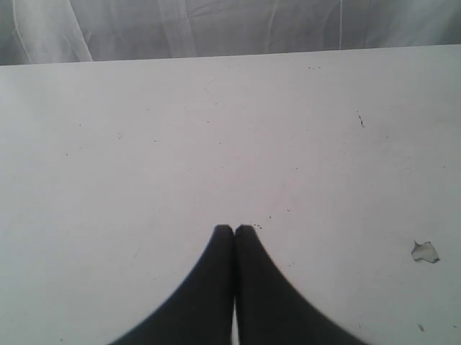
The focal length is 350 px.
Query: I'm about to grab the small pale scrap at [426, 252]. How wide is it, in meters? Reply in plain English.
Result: The small pale scrap at [426, 252] is roughly 0.020 meters across.
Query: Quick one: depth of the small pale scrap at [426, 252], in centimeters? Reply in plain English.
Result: The range from the camera to the small pale scrap at [426, 252] is 29.9 centimeters.
